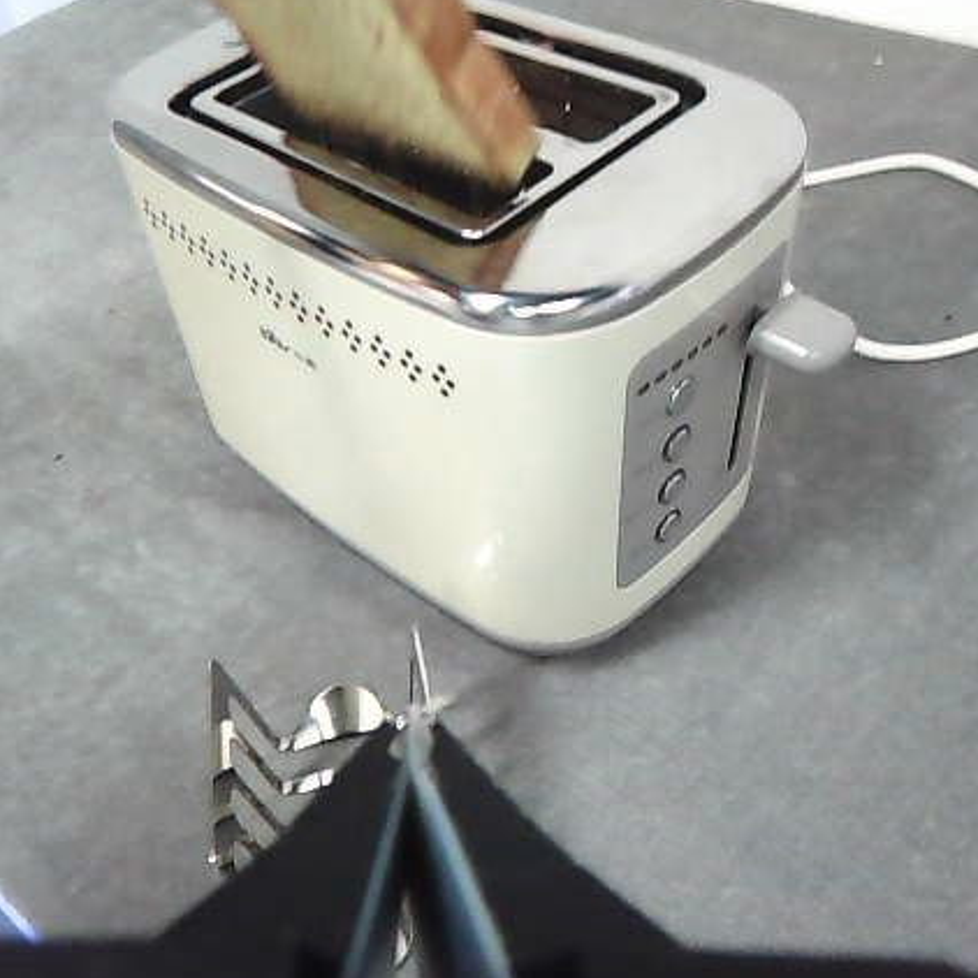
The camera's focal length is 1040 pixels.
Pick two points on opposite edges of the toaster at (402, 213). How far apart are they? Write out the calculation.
True size ≈ 27.8 cm
Opposite edges: (161, 52), (755, 448)
Size in pixels = √((755 − 161)² + (448 − 52)²) = 714 px
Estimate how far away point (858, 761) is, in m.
0.383
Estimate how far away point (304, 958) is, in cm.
6.2
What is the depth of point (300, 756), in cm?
40.7
